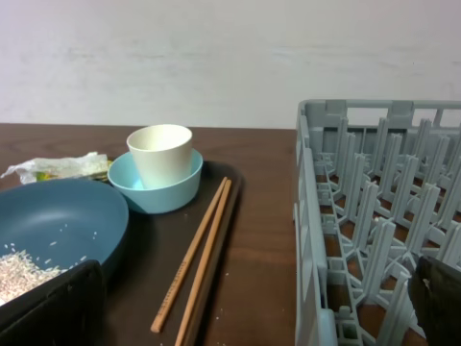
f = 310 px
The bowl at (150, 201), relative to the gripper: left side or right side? left
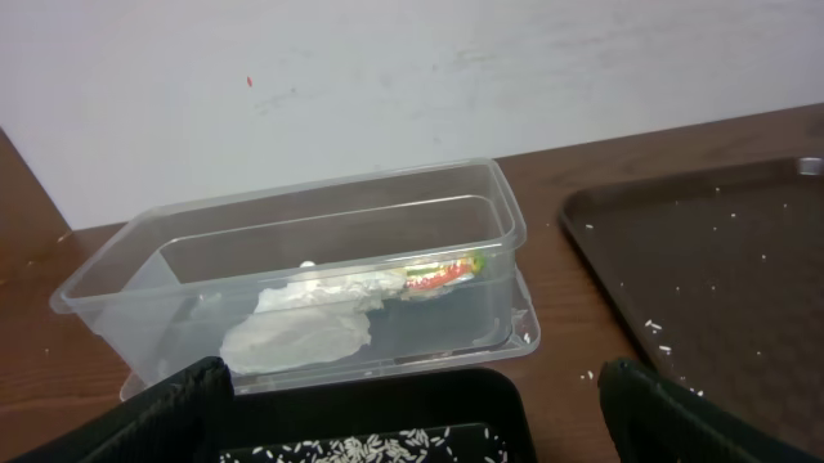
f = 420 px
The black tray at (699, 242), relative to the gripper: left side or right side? right
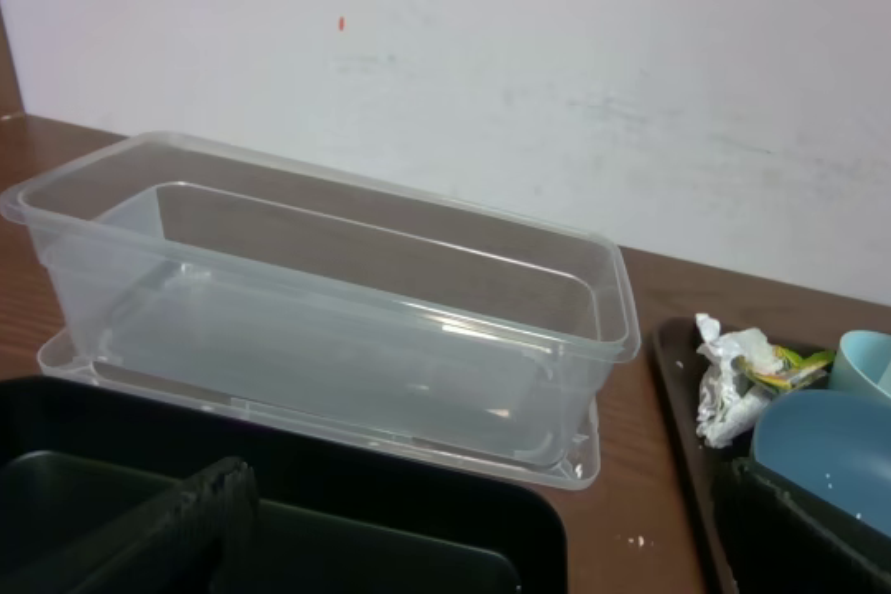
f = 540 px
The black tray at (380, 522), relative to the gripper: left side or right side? left
